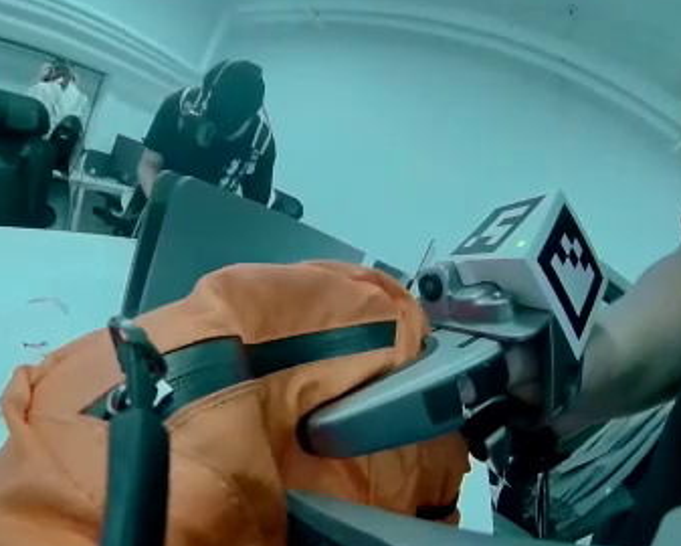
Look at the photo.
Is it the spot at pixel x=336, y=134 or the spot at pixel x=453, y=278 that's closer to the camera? The spot at pixel x=453, y=278
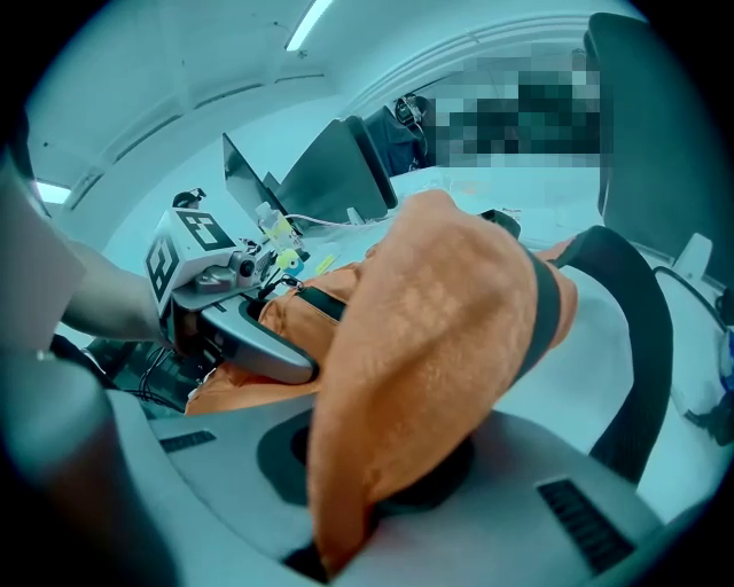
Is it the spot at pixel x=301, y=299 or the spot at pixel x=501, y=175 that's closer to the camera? The spot at pixel x=301, y=299
